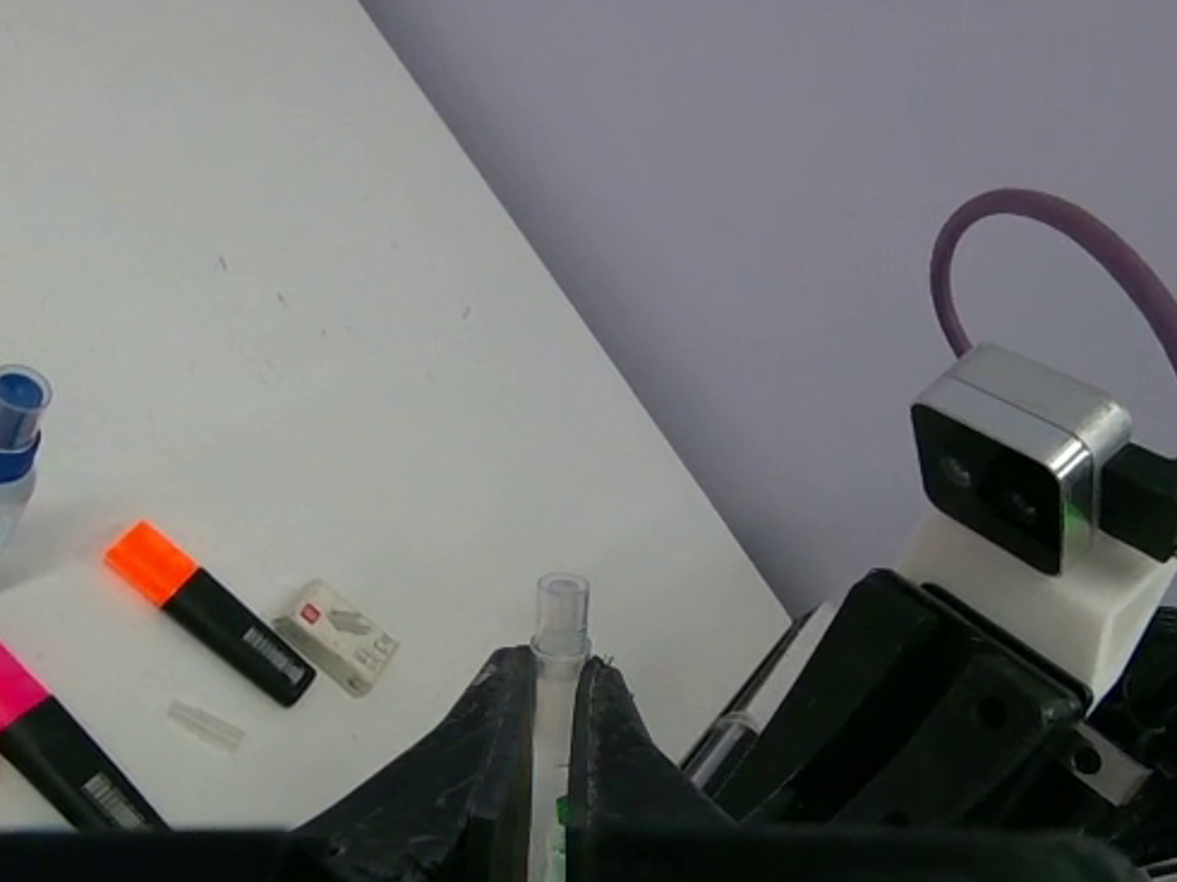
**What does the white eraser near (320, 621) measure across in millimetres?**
approx. 32mm

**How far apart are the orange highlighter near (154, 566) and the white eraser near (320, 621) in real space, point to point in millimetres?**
approx. 78mm

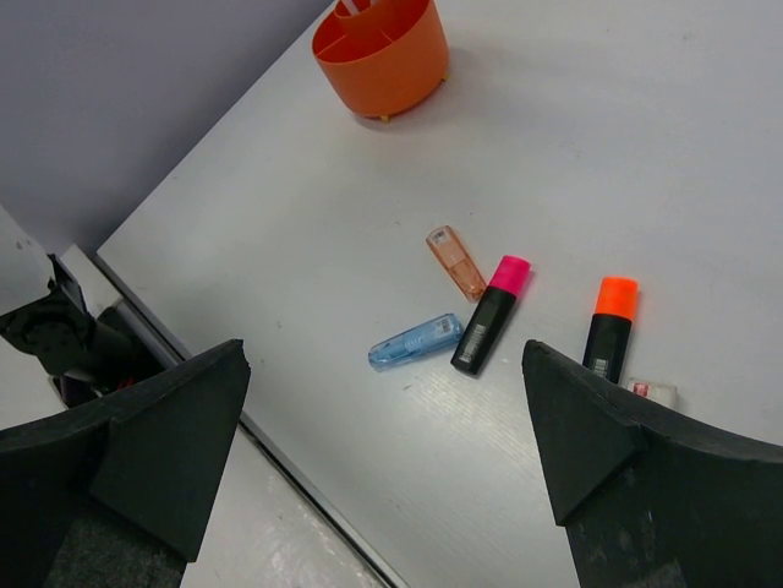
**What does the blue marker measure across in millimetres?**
approx. 25mm

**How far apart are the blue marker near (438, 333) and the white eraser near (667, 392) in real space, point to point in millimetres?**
approx. 170mm

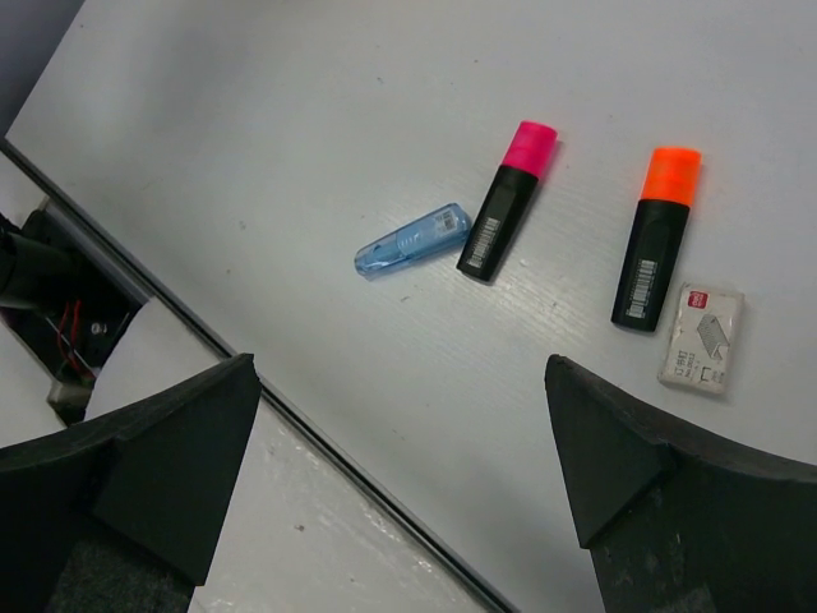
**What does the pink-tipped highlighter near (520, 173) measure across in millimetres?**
approx. 26mm

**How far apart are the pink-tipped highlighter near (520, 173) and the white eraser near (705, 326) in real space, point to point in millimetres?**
approx. 137mm

